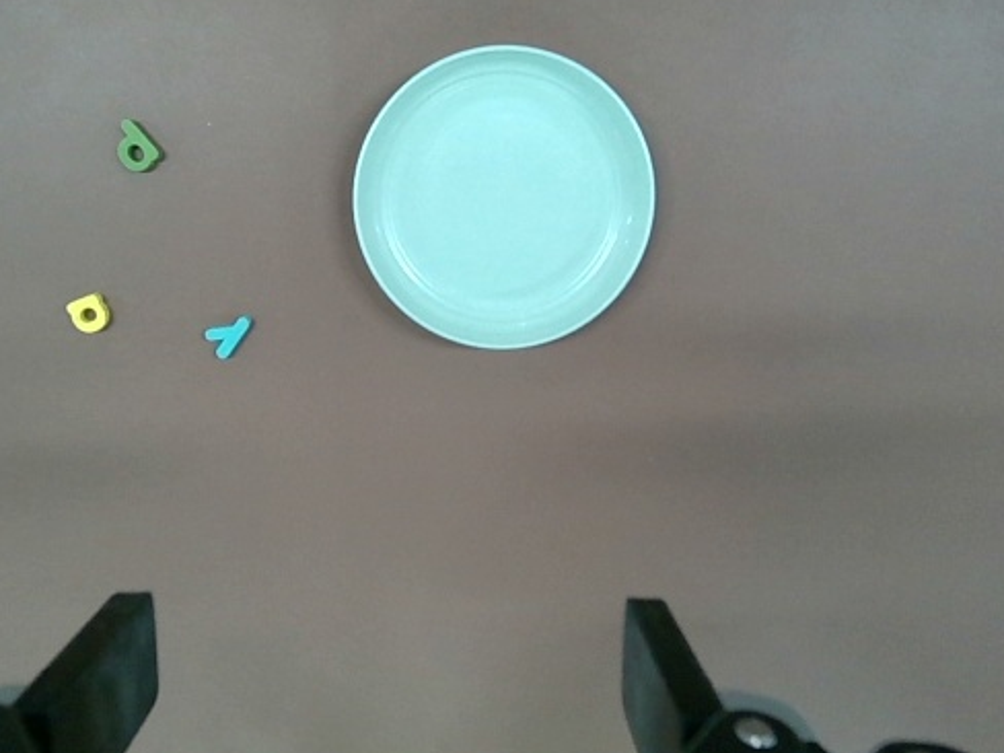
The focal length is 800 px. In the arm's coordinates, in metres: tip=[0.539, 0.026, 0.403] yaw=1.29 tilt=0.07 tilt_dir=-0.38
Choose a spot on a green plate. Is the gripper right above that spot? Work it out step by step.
Green plate: pixel (505, 198)
Spot straight below the gripper: (432, 305)
Gap right in the picture ≈ 0.050 m
Gap up in the picture ≈ 0.072 m
Picture right, in the arm's axes = (cos(yaw), sin(yaw)) = (cos(1.29), sin(1.29)) = (0.277, 0.961)
Picture up, in the arm's axes = (-sin(yaw), cos(yaw)) = (-0.961, 0.277)
Move = gap right × picture right + gap up × picture up = 0.050 × (0.277, 0.961) + 0.072 × (-0.961, 0.277) = (-0.055, 0.068) m
Target = tip + move = (0.539, 0.026) + (-0.055, 0.068) = (0.484, 0.094) m
Length of the move = √((-0.055)² + 0.068²) = 0.087 m
Lined up (within 0.02 m)? 0.087 ≥ 0.02, so no
